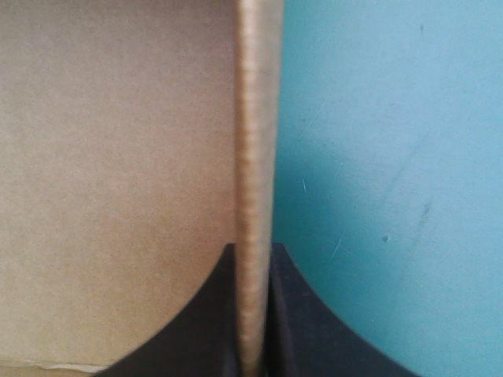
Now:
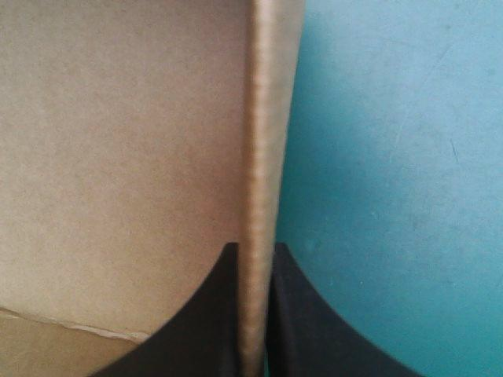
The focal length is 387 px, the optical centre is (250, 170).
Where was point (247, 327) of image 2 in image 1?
moved
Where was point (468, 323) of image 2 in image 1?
hidden
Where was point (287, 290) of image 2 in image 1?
on the gripper
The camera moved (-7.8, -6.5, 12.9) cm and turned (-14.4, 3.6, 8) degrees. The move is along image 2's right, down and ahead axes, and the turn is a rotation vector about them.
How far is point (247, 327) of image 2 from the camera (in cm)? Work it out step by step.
Same point in image 1: it moved, so can't triangulate
Estimated depth ≈ 9.5 cm
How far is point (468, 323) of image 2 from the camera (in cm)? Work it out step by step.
Same point in image 1: hidden, so can't triangulate
Estimated depth ≈ 19.6 cm
